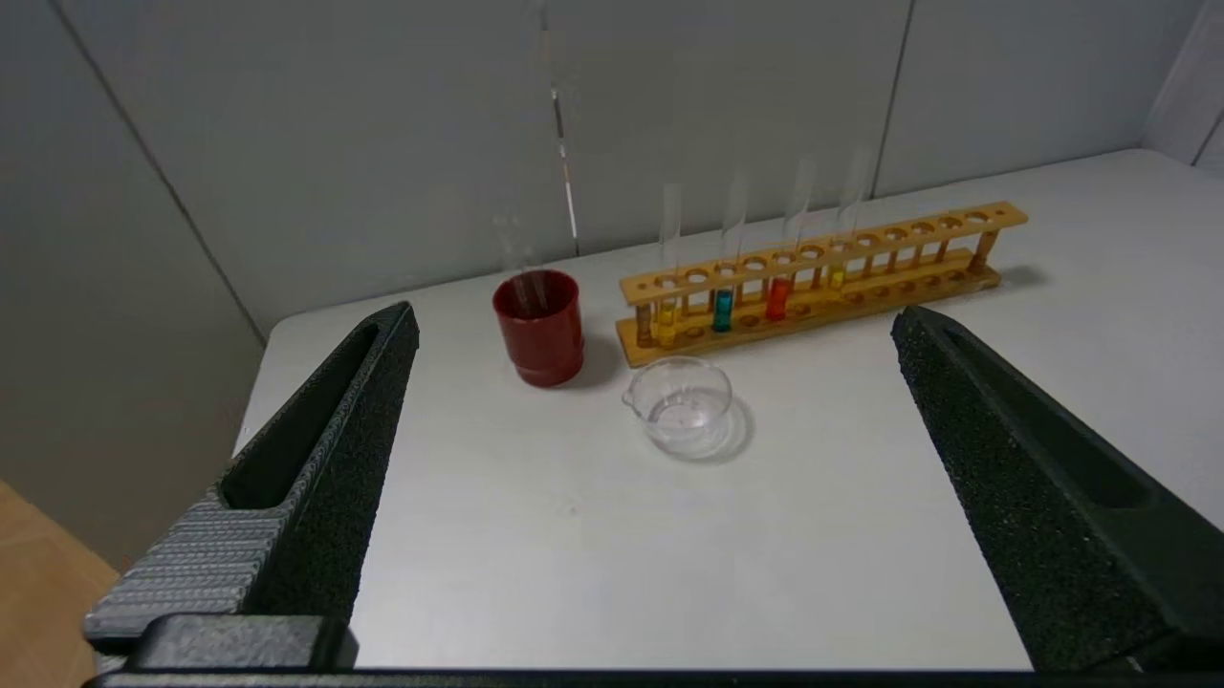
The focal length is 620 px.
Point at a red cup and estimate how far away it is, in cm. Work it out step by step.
Pixel: (537, 294)
Endpoints: (527, 271), (562, 382)
Size in the image = sqrt((562 - 527)^2 + (382 - 271)^2) = 116 px
Actual size ≈ 11.1 cm
Distance = focal length * actual size / size in the image = 620 * 11.1 / 116 = 59.3 cm
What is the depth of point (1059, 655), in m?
0.077
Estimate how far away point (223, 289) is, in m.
0.725
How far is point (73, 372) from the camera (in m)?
0.755
